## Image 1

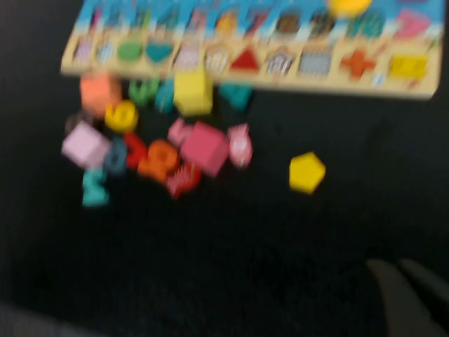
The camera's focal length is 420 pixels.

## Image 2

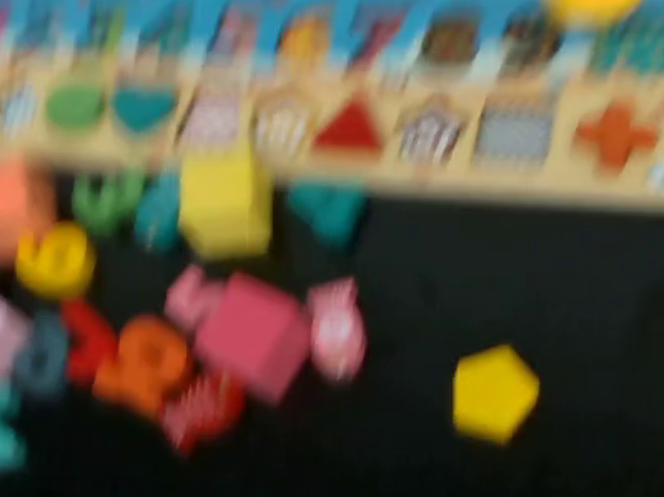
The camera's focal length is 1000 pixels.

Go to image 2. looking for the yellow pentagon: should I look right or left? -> Right
